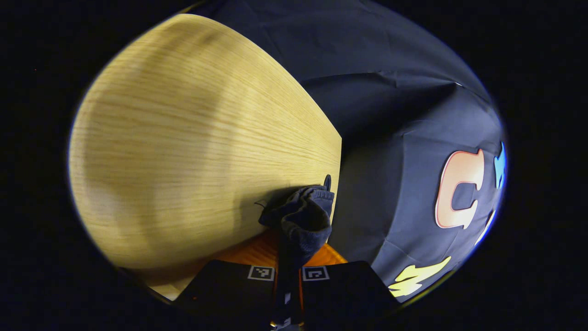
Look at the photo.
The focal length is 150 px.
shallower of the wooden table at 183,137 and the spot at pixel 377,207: the wooden table at 183,137
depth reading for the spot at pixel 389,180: 13.8 inches
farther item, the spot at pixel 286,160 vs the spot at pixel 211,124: the spot at pixel 286,160
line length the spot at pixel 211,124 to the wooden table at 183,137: 1.0 inches
